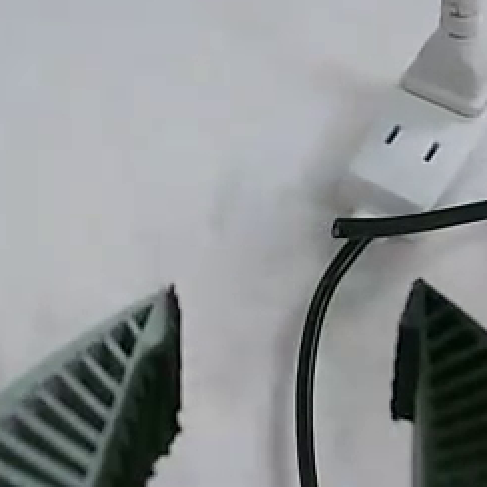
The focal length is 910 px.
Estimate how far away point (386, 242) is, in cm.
22.2
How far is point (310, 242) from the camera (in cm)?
22.4
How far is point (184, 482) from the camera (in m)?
0.200
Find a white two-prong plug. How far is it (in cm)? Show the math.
Location: (436, 118)
Endpoints: (378, 214), (480, 37)
Size in the image = sqrt((480 - 378)^2 + (214 - 37)^2) = 204 px
Real size ≈ 4.9 cm
Depth = focal length * real size / size in the image = 910 * 4.9 / 204 = 21.9 cm
